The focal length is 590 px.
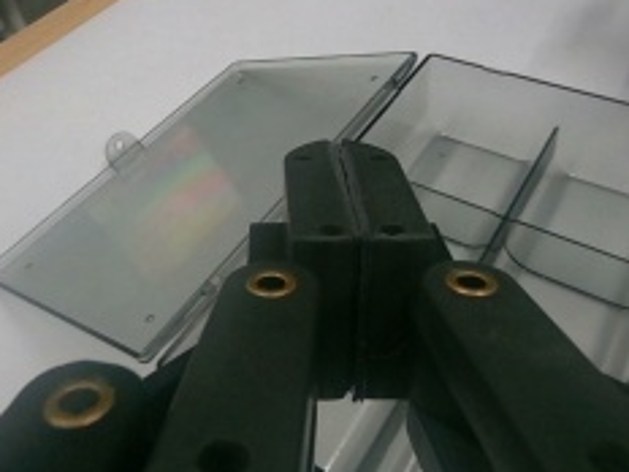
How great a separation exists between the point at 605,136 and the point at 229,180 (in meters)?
0.167

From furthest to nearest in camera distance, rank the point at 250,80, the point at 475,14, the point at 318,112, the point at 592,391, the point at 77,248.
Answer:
the point at 475,14, the point at 250,80, the point at 318,112, the point at 77,248, the point at 592,391

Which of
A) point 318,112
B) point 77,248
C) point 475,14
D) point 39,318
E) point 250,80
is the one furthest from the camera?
point 475,14

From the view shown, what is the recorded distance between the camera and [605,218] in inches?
9.84

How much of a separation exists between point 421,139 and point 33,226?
0.191 m

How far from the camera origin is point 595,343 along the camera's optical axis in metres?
0.214

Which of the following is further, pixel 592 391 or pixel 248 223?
pixel 248 223

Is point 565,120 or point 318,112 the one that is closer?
point 565,120

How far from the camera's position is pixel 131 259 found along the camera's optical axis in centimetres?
25.8

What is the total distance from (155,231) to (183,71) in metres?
0.130

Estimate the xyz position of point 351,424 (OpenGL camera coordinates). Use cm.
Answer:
(1.2, -6.3, -20.0)

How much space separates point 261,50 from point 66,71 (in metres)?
0.125

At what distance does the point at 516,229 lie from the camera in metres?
0.227

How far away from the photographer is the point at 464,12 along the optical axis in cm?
37.1

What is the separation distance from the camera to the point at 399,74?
255 mm

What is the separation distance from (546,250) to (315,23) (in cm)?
22.7

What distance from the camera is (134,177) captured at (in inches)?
11.50

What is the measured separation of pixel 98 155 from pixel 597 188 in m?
0.244

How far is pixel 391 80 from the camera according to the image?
9.86 inches

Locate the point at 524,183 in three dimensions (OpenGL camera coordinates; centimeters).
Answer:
(8.3, 2.1, -23.3)

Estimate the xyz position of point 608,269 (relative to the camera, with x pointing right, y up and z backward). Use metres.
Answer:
(0.105, -0.012, -0.214)

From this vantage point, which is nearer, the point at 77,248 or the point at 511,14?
the point at 77,248

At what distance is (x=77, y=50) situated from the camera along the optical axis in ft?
1.244
